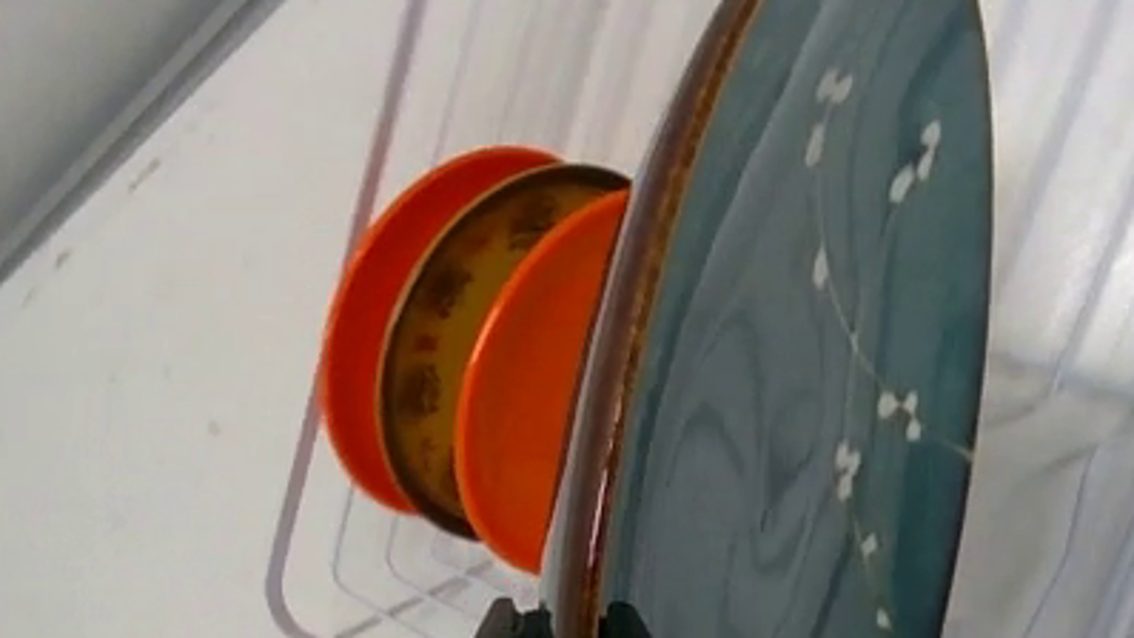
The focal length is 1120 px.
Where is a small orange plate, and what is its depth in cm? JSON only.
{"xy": [528, 357], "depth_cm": 37.2}
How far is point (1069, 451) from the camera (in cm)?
41.4
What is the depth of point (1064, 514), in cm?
41.6
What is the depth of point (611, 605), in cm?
13.3
